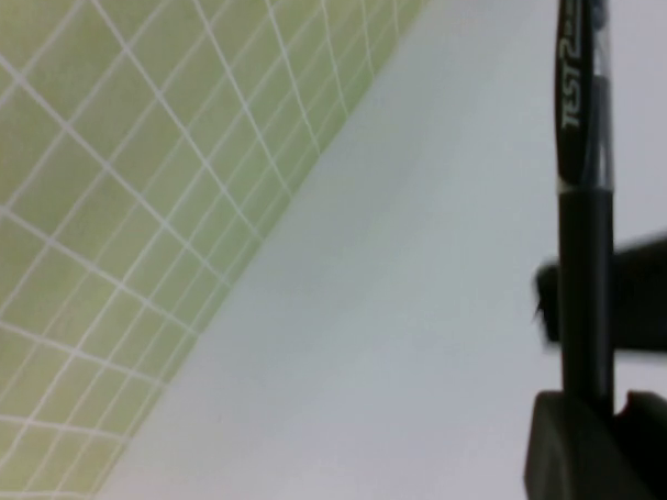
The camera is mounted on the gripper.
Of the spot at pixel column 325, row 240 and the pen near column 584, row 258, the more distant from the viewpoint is the spot at pixel column 325, row 240.
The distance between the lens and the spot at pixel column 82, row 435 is 447 mm.
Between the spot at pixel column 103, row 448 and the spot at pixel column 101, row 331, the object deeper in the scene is the spot at pixel column 103, row 448.
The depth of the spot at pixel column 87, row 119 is 314 mm.
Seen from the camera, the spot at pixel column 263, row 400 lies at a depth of 511 mm.
